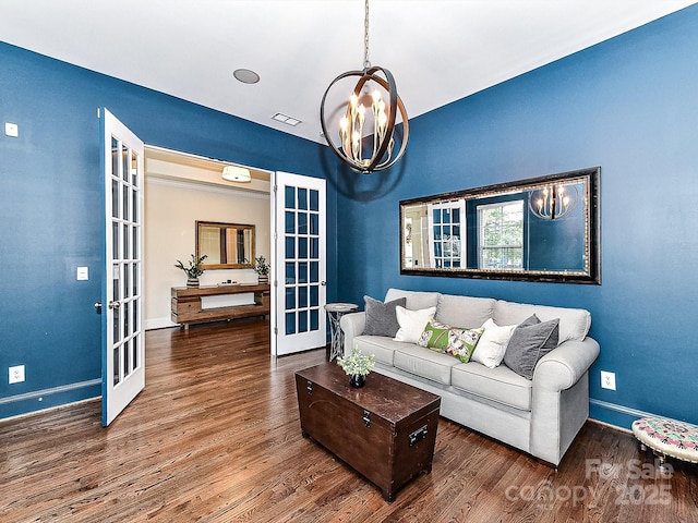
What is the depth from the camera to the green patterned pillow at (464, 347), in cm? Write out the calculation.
Edges: (448, 333), (483, 333)
Actual size across the line of sight ≈ 28.6 cm
Size in pixels = 483 - 448 = 35 px
Focal length ≈ 330 px
Depth = focal length · actual size / size in pixels = 330 · 28.6 / 35 = 269.7 cm
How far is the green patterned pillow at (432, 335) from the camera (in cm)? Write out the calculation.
Edges: (421, 334), (448, 342)
Actual size across the line of sight ≈ 25.3 cm
Size in pixels = √((448 - 421)² + (342 - 334)²) = 28 px
Depth = focal length · actual size / size in pixels = 330 · 25.3 / 28 = 298.2 cm
